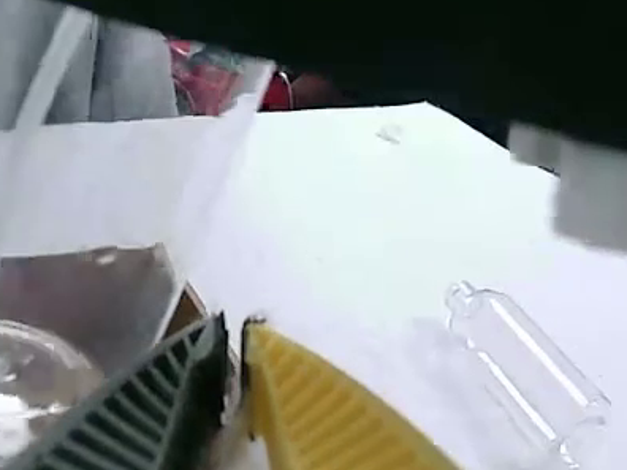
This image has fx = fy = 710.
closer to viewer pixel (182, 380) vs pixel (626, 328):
pixel (182, 380)
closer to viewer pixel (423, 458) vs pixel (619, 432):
pixel (423, 458)
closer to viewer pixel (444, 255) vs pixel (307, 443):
pixel (307, 443)
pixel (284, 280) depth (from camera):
18.1 inches
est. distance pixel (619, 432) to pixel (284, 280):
8.1 inches
